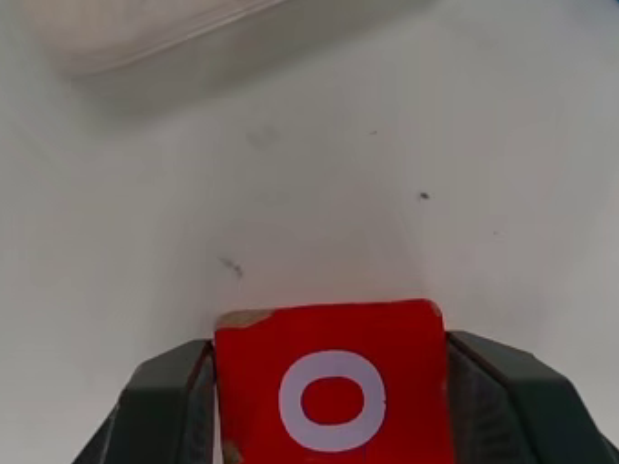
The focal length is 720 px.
Looking through the camera, the point at x=354, y=131 is about 11.1 cm away.
Of the two, the point at x=357, y=181 and the point at x=499, y=370, the one nearest the camera is the point at x=499, y=370.
Relative to the camera, the point at x=297, y=151 sits at a depth of 11.0 cm.
The distance between the lens and the point at x=110, y=301 is 11.0 cm.
Between the point at x=354, y=131 and the point at x=110, y=301, the distance is 4.5 cm.
